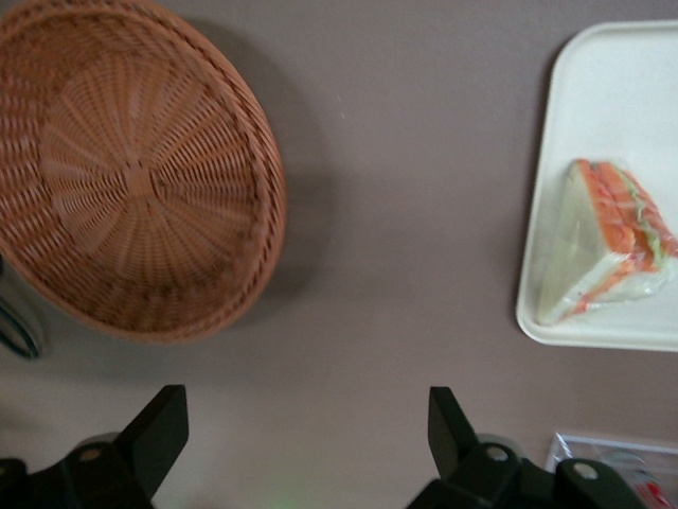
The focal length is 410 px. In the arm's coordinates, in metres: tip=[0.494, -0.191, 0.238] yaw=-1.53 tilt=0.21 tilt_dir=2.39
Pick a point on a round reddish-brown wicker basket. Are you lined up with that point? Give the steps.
Round reddish-brown wicker basket: at (127, 180)
Where the gripper would land: (364, 239)
Offset right in the picture ≈ -0.220 m
Offset up in the picture ≈ 0.056 m
Picture right, in the arm's axes = (cos(yaw), sin(yaw)) = (cos(-1.53), sin(-1.53)) = (0.041, -0.999)
Picture up, in the arm's axes = (-sin(yaw), cos(yaw)) = (0.999, 0.041)
Move = offset right × picture right + offset up × picture up = -0.220 × (0.041, -0.999) + 0.056 × (0.999, 0.041) = (0.047, 0.222) m
New position = tip + move = (0.494, -0.191) + (0.047, 0.222) = (0.541, 0.031) m
Distance to move = √(0.047² + 0.222²) = 0.227 m
Lined up (within 0.02 m)? 0.227 ≥ 0.02, so no
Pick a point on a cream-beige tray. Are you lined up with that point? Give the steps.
Cream-beige tray: at (626, 95)
Where the gripper would land: (364, 239)
Offset right in the picture ≈ 0.203 m
Offset up in the picture ≈ 0.121 m
Picture right, in the arm's axes = (cos(yaw), sin(yaw)) = (cos(-1.53), sin(-1.53)) = (0.041, -0.999)
Picture up, in the arm's axes = (-sin(yaw), cos(yaw)) = (0.999, 0.041)
Move = offset right × picture right + offset up × picture up = 0.203 × (0.041, -0.999) + 0.121 × (0.999, 0.041) = (0.129, -0.198) m
New position = tip + move = (0.494, -0.191) + (0.129, -0.198) = (0.623, -0.389) m
Distance to move = √(0.129² + (-0.198)²) = 0.236 m
Lined up (within 0.02 m)? 0.236 ≥ 0.02, so no
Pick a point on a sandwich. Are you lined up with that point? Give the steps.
Sandwich: at (604, 243)
Where the gripper would land: (364, 239)
Offset right in the picture ≈ 0.163 m
Offset up in the picture ≈ 0.027 m
Picture right, in the arm's axes = (cos(yaw), sin(yaw)) = (cos(-1.53), sin(-1.53)) = (0.041, -0.999)
Picture up, in the arm's axes = (-sin(yaw), cos(yaw)) = (0.999, 0.041)
Move = offset right × picture right + offset up × picture up = 0.163 × (0.041, -0.999) + 0.027 × (0.999, 0.041) = (0.034, -0.162) m
New position = tip + move = (0.494, -0.191) + (0.034, -0.162) = (0.528, -0.353) m
Distance to move = √(0.034² + (-0.162)²) = 0.166 m
Lined up (within 0.02 m)? 0.166 ≥ 0.02, so no
